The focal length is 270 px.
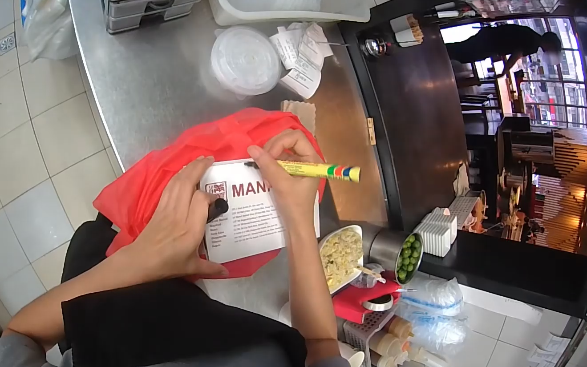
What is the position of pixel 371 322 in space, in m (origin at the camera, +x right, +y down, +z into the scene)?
(0.232, 0.386, 0.685)

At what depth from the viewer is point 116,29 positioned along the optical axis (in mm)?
340

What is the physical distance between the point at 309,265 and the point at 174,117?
1.072 ft

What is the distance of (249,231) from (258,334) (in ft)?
0.443

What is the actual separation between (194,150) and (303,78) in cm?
28.9

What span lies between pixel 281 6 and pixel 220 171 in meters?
0.341

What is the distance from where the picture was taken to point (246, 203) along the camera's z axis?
0.336 m

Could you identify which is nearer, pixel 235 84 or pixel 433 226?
pixel 235 84

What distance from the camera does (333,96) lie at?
64.8 centimetres

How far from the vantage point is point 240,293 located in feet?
1.711

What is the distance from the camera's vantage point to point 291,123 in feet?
1.410

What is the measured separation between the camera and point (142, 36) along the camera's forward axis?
382 mm

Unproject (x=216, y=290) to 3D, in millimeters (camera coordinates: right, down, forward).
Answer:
(-151, 211, 494)

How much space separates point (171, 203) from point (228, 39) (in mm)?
324

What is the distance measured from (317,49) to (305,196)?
415 millimetres

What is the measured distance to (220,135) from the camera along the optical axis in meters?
0.399

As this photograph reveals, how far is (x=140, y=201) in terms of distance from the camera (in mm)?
325

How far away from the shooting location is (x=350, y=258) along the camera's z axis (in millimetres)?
614

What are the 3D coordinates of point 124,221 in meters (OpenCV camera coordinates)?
(-0.218, 0.045, 0.304)
